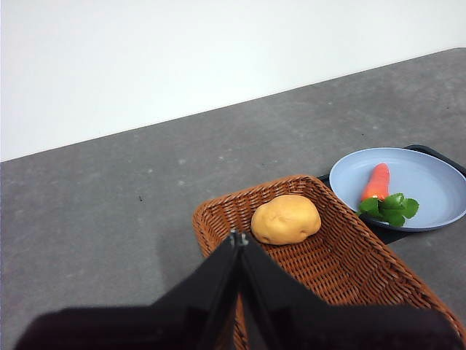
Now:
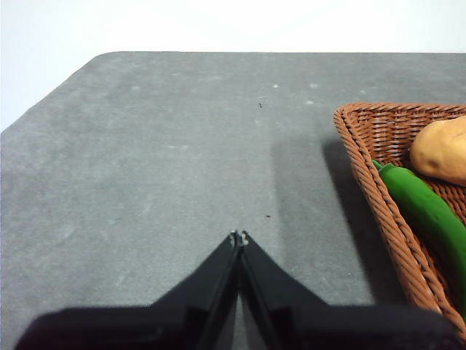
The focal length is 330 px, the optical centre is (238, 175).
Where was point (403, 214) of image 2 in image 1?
hidden
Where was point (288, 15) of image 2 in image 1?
[145, 96]
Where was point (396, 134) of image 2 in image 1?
[242, 214]
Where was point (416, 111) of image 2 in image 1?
[250, 194]
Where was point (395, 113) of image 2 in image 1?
[236, 200]
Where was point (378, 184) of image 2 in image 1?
hidden
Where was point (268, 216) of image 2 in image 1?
hidden
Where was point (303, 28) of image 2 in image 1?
[161, 102]
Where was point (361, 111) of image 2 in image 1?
[212, 207]
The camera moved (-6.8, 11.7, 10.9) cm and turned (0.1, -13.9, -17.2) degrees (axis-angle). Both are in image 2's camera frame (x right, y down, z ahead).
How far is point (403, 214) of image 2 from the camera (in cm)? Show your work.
Match in image 1: hidden, so can't triangulate
Depth by eye: about 27.3 cm
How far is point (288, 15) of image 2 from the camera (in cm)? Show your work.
Match in image 1: (145, 96)
Lens distortion: small
Without the rotation = (145, 96) rotated by (-0.1, 13.9, 17.2) degrees = (253, 87)
Parallax in y = 87 - 15 = 72 px
Pixels from centre = 87 - 175 = -88 px
Depth = (focal length * move down - pixels from centre * move ahead) / parallax = (330 * 11.7 - (-88) * 10.9) / 72 = (3861 - (-959.2)) / 72 = 4820.2 / 72 = 66.9 cm
